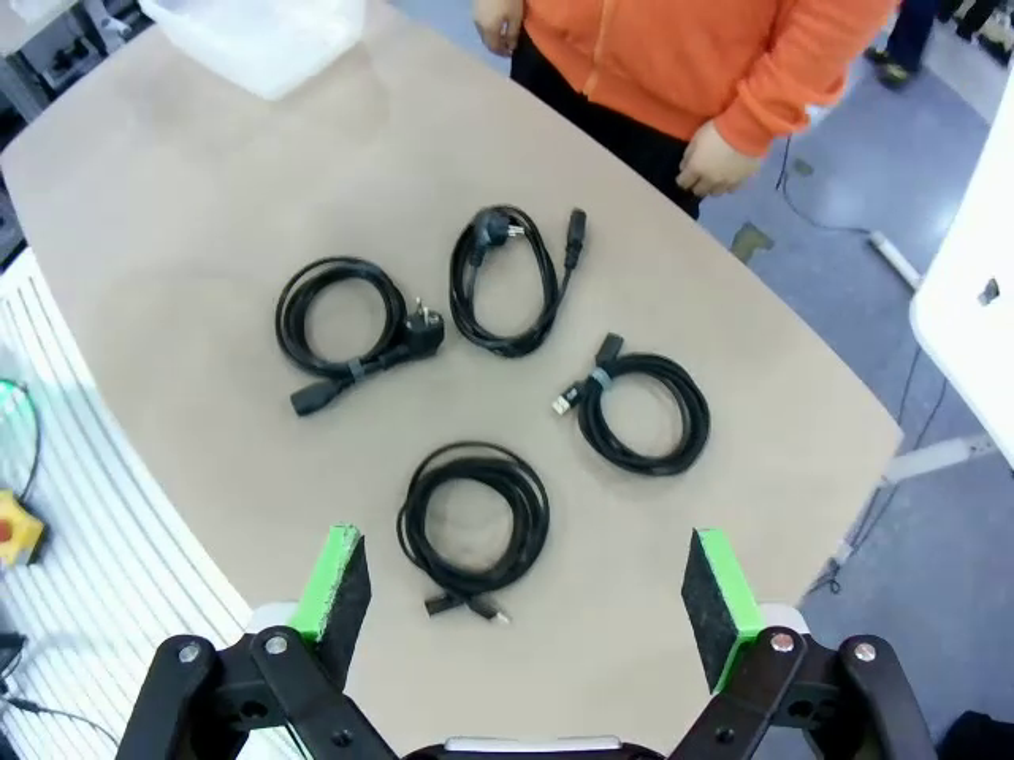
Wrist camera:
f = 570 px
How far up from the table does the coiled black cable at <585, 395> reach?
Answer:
2 cm
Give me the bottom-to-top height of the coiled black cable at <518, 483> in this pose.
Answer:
3 cm
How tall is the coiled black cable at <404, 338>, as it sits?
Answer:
4 cm
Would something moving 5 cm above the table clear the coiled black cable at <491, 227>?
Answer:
Yes
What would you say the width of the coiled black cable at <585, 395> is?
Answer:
12 cm
